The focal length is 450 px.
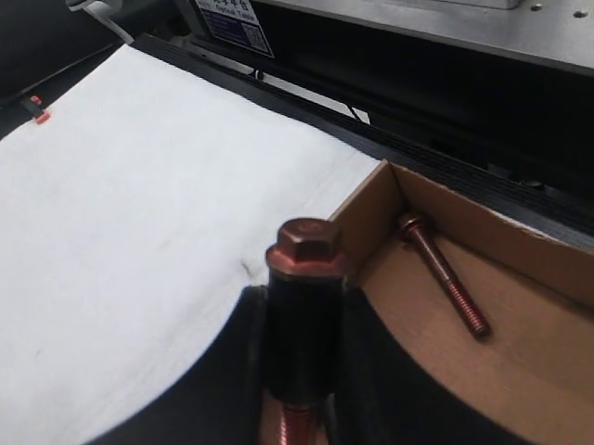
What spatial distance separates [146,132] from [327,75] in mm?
182

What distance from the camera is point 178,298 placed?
0.987 feet

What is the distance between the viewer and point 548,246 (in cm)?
19.9

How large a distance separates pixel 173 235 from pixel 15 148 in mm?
298

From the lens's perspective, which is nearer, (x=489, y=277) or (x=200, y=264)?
(x=489, y=277)

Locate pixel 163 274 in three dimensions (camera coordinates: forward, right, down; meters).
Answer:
(0.319, -0.095, 0.050)

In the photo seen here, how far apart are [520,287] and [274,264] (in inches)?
6.51

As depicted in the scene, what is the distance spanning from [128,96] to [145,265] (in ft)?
0.811

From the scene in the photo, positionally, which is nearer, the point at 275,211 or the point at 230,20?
the point at 275,211

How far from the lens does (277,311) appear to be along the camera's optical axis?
0.372ft

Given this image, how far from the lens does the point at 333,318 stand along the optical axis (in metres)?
0.113

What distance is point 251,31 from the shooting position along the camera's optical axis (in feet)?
1.528

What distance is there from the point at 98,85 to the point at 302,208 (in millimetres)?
362

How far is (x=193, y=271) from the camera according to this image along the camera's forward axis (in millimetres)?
311

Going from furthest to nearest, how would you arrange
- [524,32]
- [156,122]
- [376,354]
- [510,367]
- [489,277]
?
[156,122], [524,32], [489,277], [510,367], [376,354]

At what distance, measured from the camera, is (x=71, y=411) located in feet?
0.901

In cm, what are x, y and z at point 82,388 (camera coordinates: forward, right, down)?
(28.2, -13.4, 11.4)

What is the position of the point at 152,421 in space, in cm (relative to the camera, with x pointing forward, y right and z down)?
(7.0, -2.3, 3.4)

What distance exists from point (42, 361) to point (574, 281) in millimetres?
320

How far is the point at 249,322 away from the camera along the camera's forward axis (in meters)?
0.105

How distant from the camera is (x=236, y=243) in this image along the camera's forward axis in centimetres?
31.3

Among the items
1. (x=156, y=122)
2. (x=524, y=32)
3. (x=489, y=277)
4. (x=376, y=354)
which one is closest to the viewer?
(x=376, y=354)

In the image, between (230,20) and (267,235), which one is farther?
(230,20)
